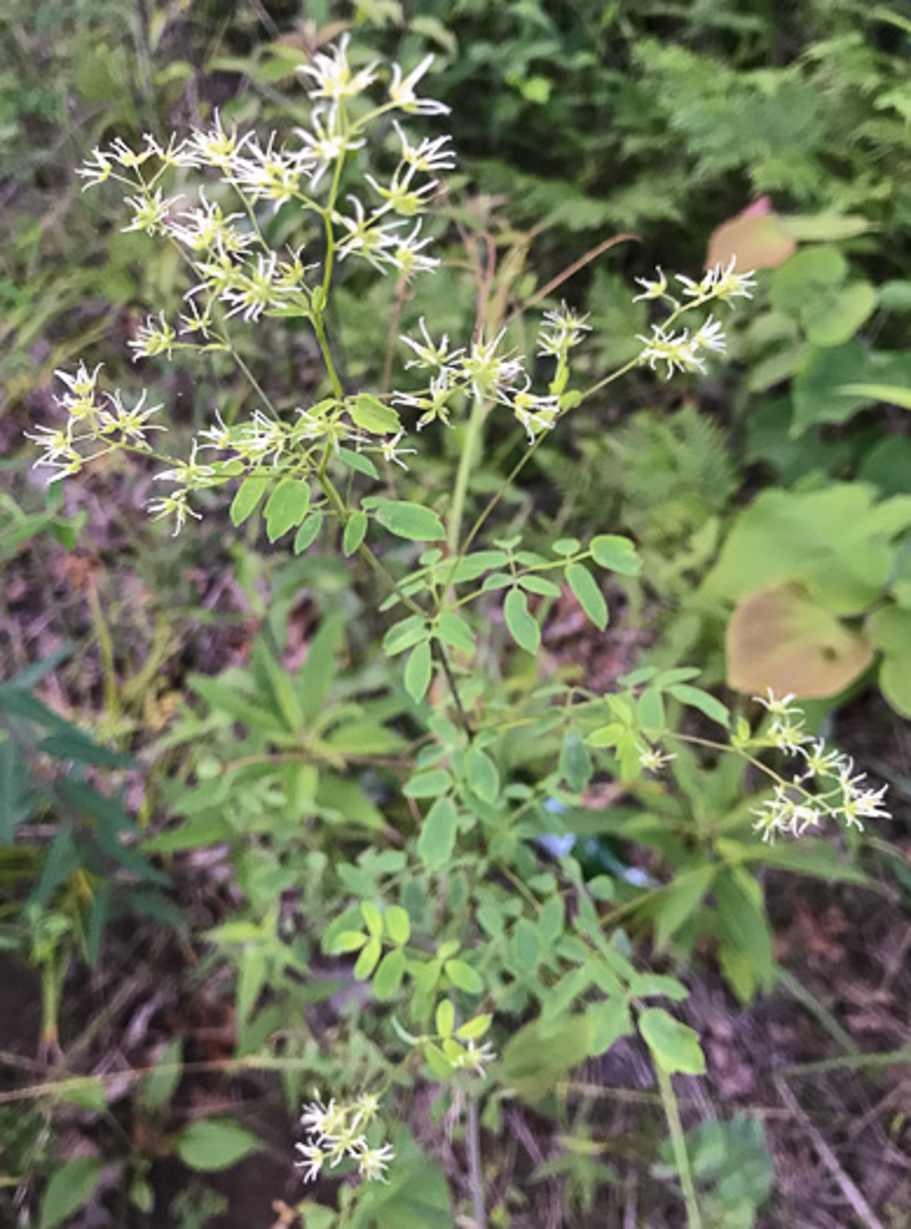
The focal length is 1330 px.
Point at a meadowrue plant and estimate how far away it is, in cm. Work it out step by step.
Location: (443, 602)
Edges: (303, 78), (696, 1220)
Size in pixels = √((696 − 303)² + (1220 − 78)²) = 1208 px
True size ≈ 49.0 cm
Distance from the camera = focal length × true size / size in pixels = 1330 × 49.0 / 1208 = 53.9 cm
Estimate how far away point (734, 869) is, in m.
0.666
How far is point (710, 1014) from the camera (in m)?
0.749
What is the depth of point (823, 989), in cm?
75.5
